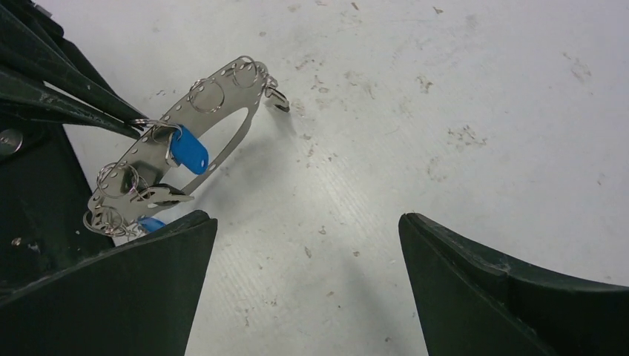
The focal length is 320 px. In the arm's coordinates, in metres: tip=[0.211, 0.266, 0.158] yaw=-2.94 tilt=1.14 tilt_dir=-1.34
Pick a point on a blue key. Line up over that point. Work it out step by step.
Blue key: pixel (190, 155)
Going straight down, the gripper lands at: (319, 240)
Error right in the image ≈ -0.082 m
Error up in the image ≈ 0.049 m
Image right, in the arm's axes = (cos(yaw), sin(yaw)) = (cos(-2.94), sin(-2.94)) = (-0.980, -0.200)
Image up, in the arm's axes = (-sin(yaw), cos(yaw)) = (0.200, -0.980)
Move = error right × image right + error up × image up = -0.082 × (-0.980, -0.200) + 0.049 × (0.200, -0.980) = (0.090, -0.032) m
Target = tip + move = (0.211, 0.266) + (0.090, -0.032) = (0.301, 0.234) m
Length of the move = √(0.090² + (-0.032)²) = 0.096 m
Already lined up (within 0.02 m)? 0.096 ≥ 0.02, so no
